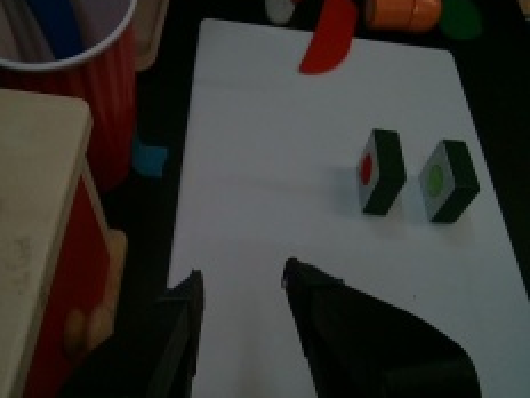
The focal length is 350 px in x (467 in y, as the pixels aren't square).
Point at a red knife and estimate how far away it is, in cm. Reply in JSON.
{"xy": [330, 46], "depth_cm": 35.0}
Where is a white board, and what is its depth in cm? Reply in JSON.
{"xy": [272, 152], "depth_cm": 29.3}
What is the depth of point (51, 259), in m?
0.14
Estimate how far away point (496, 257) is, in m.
0.27
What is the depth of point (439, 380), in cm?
7.2
